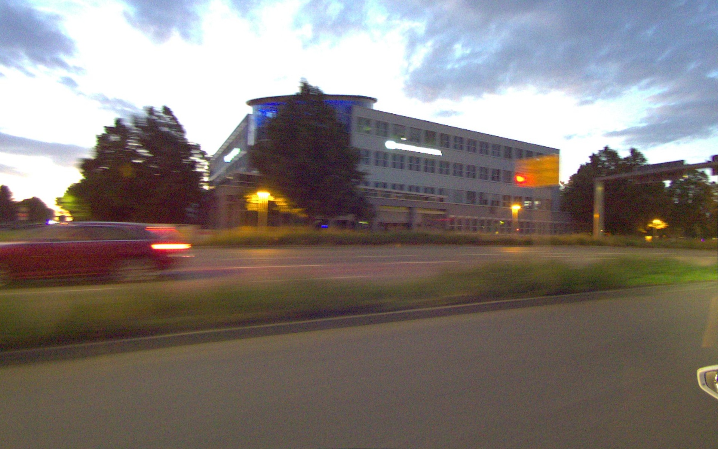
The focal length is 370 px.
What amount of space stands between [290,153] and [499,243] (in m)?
18.4

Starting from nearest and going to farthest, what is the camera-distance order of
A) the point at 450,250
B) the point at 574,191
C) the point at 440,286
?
the point at 440,286, the point at 450,250, the point at 574,191

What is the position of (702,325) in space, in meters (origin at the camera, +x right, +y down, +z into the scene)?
(5.47, 1.52, 5.91)

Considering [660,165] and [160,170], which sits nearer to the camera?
[160,170]

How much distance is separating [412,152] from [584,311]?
43.3 meters

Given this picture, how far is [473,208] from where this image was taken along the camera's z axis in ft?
153

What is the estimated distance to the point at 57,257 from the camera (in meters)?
8.24

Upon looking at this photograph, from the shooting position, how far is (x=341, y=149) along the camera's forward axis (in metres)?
28.9

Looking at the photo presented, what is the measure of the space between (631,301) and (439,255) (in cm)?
1129

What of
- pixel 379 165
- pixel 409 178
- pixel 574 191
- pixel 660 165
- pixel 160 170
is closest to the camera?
pixel 160 170

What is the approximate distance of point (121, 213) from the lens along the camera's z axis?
128 ft

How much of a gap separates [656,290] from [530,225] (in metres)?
46.6

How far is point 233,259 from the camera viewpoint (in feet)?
49.0

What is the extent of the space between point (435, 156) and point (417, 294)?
45.9m

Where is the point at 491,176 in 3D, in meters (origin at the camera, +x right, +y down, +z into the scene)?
(19.73, -7.33, 55.78)

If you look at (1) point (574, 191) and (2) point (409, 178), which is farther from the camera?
(1) point (574, 191)

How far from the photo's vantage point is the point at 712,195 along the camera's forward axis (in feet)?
175

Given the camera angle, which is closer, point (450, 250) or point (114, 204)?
point (450, 250)

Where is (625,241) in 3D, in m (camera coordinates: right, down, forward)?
(26.77, 1.40, 37.41)

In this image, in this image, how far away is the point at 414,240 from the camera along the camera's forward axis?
88.1 feet

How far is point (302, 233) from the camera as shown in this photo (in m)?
23.6

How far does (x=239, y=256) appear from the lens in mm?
16453

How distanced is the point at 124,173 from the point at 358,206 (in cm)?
2036
